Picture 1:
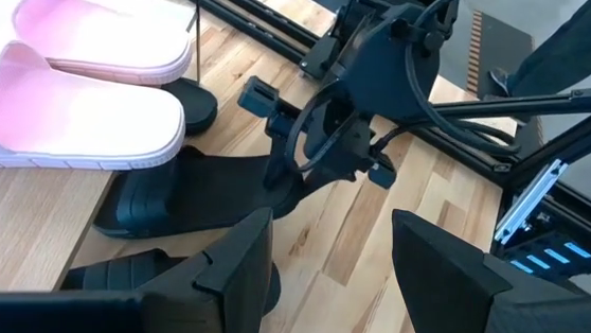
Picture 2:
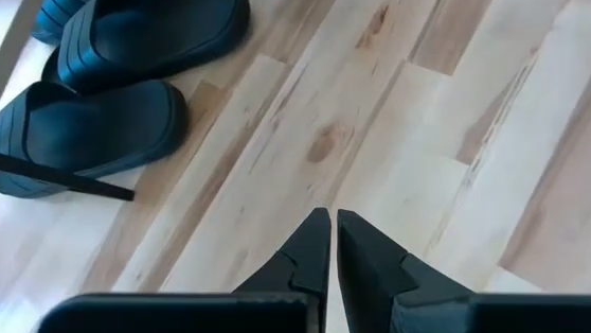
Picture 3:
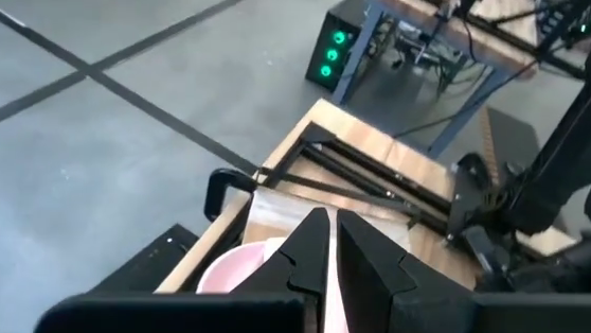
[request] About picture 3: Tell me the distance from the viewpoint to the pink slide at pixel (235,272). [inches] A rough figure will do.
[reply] Around 13 inches.
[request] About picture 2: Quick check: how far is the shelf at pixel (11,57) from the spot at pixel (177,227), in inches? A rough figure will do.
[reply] That's roughly 7 inches.
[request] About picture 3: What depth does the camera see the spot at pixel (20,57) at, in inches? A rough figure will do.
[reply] Estimated at 72 inches.
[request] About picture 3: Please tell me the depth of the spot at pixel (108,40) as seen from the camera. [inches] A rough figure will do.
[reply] Around 83 inches.
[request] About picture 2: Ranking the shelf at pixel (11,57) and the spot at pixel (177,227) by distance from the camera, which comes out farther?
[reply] The spot at pixel (177,227) is more distant.
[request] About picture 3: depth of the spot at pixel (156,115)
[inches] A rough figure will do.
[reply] Approximately 71 inches.
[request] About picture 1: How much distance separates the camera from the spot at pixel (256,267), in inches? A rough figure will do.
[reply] About 3 inches from the camera.
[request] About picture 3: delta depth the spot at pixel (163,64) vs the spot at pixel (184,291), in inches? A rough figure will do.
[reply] 65 inches more distance.
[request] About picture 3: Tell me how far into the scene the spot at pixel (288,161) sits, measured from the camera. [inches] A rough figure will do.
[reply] Approximately 25 inches.
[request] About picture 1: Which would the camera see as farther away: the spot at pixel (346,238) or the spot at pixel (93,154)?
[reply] The spot at pixel (346,238) is further.
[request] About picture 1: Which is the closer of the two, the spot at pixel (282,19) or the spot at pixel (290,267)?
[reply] Going with the spot at pixel (290,267).
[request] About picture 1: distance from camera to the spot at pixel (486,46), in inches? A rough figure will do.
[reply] Around 93 inches.
